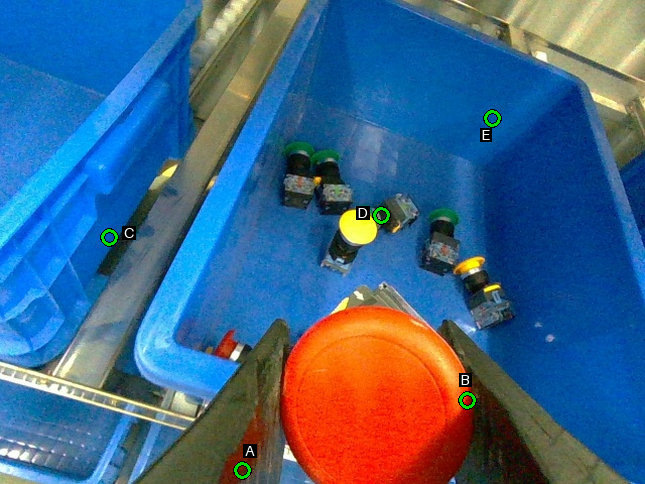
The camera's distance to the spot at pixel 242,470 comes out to 6 cm.
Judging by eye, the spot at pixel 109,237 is 34 cm from the camera.
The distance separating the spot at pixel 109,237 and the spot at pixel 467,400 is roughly 33 cm.
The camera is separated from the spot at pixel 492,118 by 56 cm.
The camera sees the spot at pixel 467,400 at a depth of 7 cm.
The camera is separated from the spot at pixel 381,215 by 49 cm.
